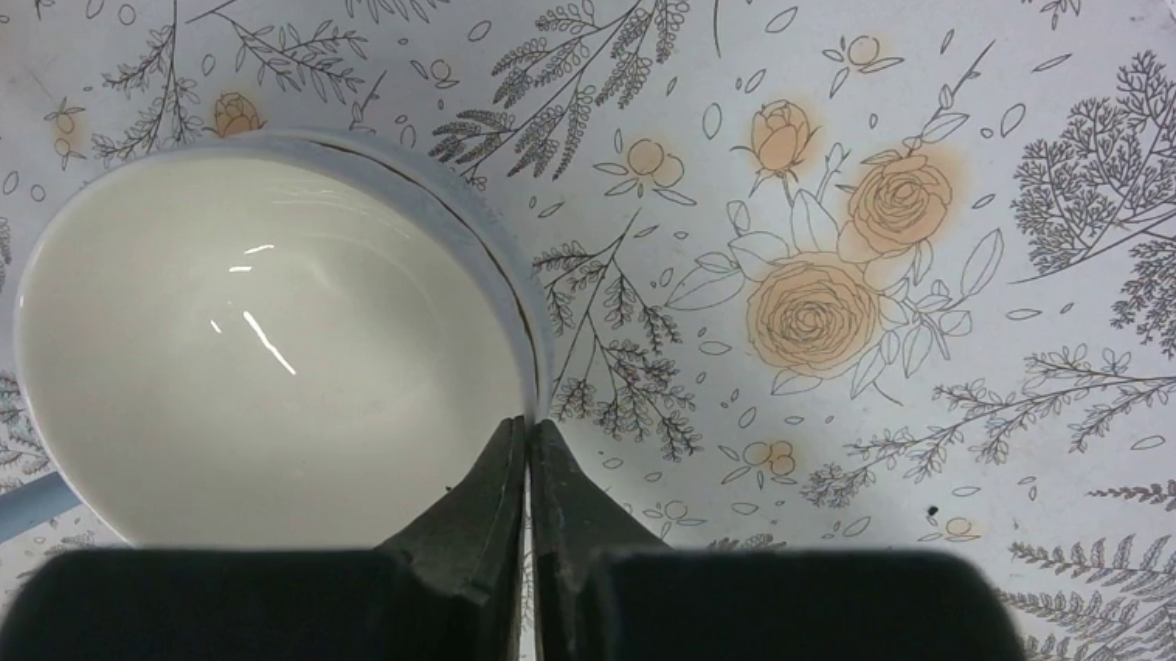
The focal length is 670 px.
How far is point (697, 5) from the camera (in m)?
0.18
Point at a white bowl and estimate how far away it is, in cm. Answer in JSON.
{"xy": [276, 357], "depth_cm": 18.4}
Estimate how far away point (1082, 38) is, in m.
0.17
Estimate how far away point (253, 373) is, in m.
0.18
